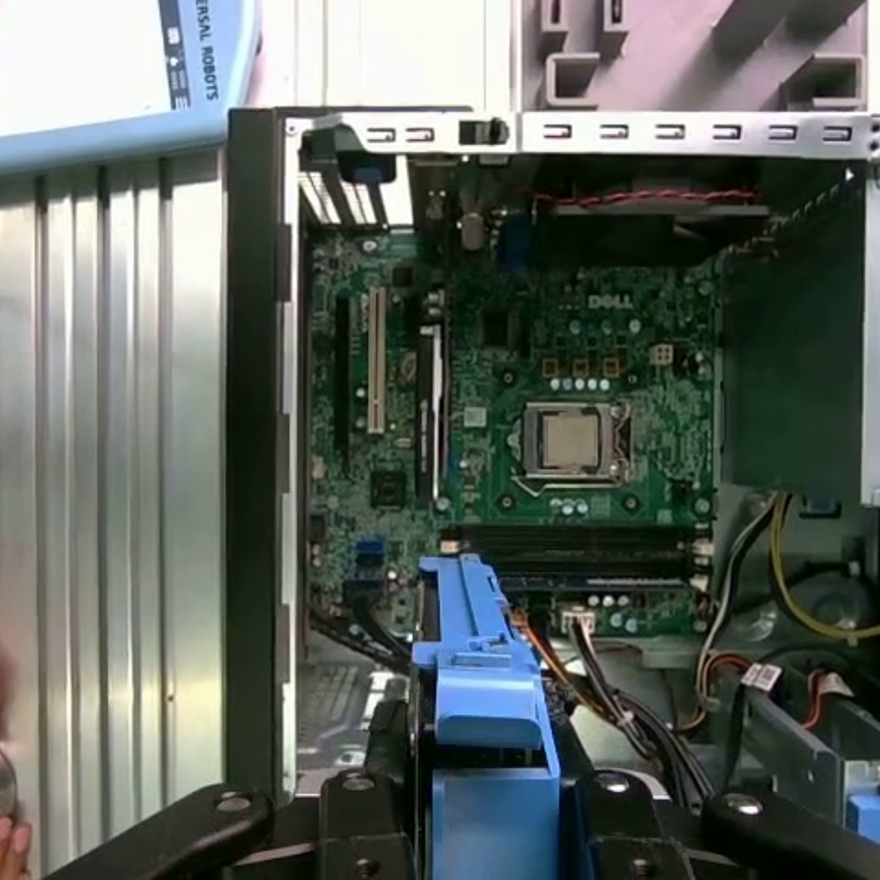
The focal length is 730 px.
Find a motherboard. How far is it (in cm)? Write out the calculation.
Position in the image: (514, 417)
Edge pixels: (311, 430), (713, 436)
Apparent size = √((713 - 311)² + (436 - 430)²) = 402 px
Physical size ≈ 24.2 cm
Distance from the camera = focal length · physical size / apparent size = 730 · 24.2 / 402 = 43.9 cm
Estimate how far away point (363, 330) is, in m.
0.436
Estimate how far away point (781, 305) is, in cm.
36.8
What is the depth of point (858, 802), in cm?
29.0
